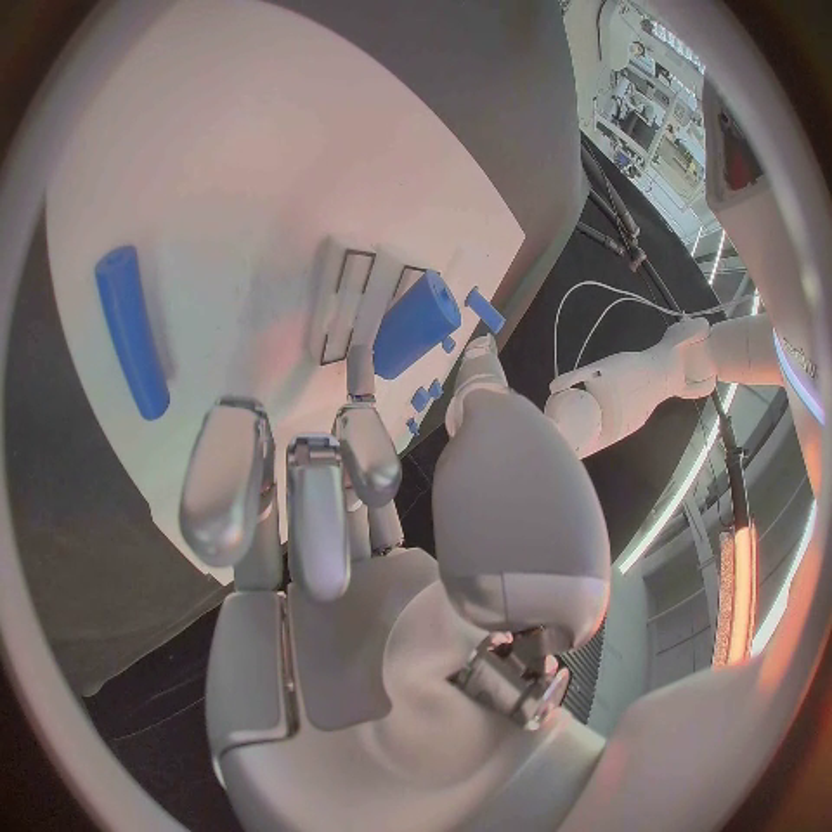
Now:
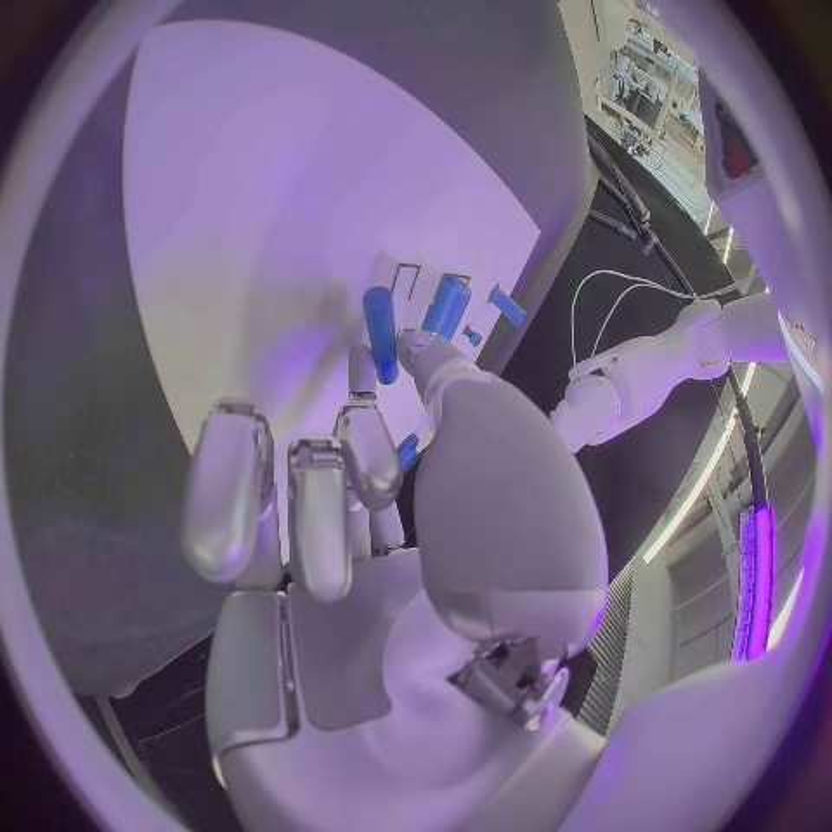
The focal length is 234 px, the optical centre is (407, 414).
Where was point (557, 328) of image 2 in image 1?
[539, 338]
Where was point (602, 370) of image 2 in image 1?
[584, 383]
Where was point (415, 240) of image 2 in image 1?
[375, 229]
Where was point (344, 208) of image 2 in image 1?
[283, 188]
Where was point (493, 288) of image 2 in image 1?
[470, 291]
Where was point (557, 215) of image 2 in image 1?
[544, 222]
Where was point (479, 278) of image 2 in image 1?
[454, 279]
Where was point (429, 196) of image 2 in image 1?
[392, 180]
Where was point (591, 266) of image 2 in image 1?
[578, 277]
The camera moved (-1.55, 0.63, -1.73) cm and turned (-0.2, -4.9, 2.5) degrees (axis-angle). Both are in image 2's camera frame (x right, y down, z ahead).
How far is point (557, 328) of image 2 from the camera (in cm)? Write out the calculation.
Match in image 1: (539, 338)
Lens distortion: too large to triangulate
Estimated depth ≈ 61.4 cm
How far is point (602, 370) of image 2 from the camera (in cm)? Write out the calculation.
Match in image 1: (584, 383)
Lens distortion: too large to triangulate
Estimated depth ≈ 29.2 cm
